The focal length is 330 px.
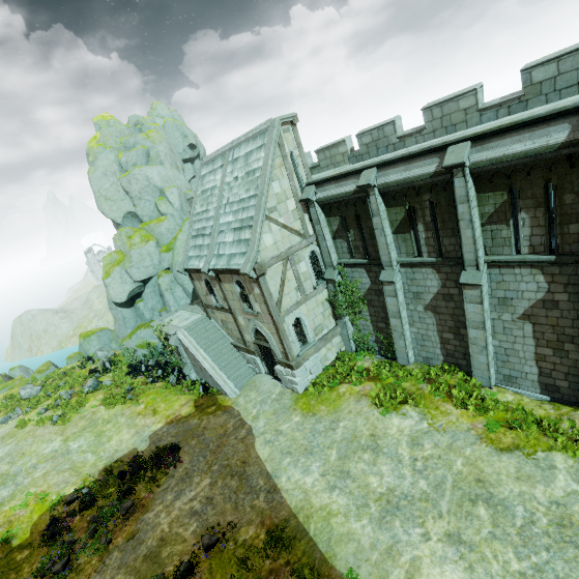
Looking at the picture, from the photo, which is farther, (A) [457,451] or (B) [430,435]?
(B) [430,435]

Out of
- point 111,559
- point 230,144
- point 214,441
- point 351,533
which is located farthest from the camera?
point 230,144

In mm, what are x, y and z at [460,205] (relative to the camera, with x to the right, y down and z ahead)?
(6163, -3023, 12328)

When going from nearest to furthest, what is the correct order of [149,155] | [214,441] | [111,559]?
[111,559]
[214,441]
[149,155]

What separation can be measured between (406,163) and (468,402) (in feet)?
32.5

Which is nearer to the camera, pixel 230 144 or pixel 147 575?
pixel 147 575

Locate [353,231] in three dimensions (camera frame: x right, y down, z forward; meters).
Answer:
(3.20, -2.90, 16.91)

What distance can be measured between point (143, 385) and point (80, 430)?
179 inches

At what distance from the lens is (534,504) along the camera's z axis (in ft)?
31.5

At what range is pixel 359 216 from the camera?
53.2 feet

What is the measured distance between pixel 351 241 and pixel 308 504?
12.0 m

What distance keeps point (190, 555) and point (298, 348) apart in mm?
10034

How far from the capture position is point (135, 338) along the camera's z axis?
1140 inches

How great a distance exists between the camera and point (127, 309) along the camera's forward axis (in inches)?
1138

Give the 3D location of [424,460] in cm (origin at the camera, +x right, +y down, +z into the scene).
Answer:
(491, 626, 1211)

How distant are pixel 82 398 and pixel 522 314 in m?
27.3

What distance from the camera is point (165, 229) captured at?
28088 millimetres

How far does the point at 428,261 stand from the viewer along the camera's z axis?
14535 millimetres

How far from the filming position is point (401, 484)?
11698 millimetres

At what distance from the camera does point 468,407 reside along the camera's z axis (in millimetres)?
13147

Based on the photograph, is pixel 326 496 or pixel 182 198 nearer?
pixel 326 496

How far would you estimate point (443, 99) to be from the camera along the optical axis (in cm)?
1476

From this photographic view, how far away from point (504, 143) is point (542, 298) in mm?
5515
